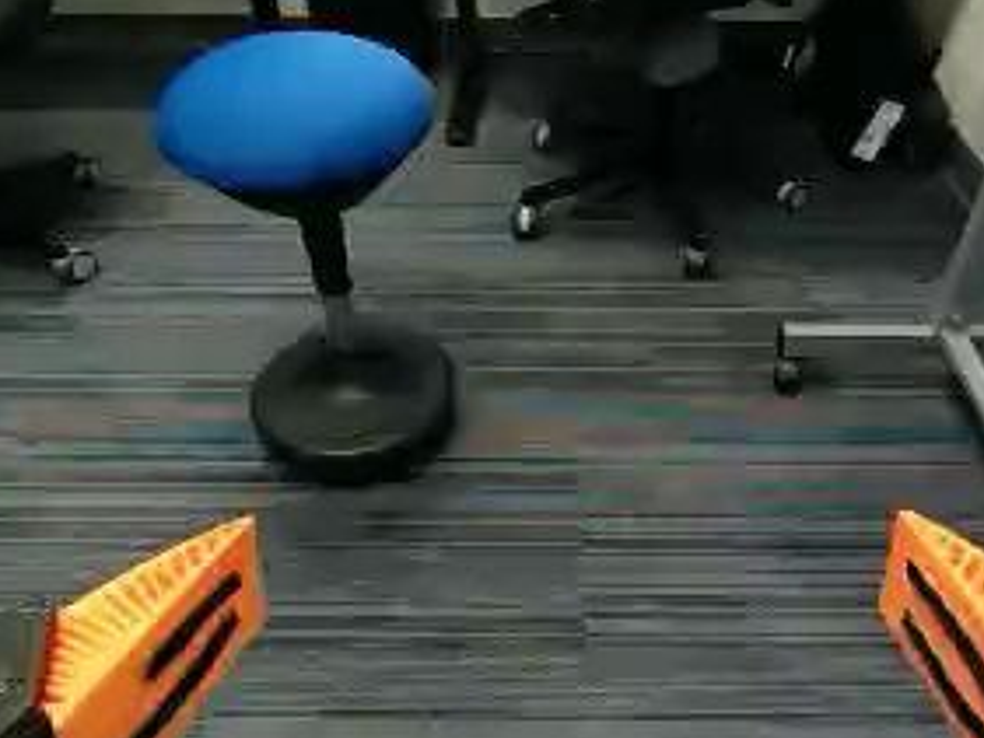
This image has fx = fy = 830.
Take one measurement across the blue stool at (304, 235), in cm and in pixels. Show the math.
True size ≈ 62.0 cm
Opposite edges: (289, 31), (323, 481)
Size in the image = √((323 − 289)² + (481 − 31)²) = 451 px
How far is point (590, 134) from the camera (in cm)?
208.3
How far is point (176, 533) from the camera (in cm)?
121.0
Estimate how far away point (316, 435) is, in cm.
123.2
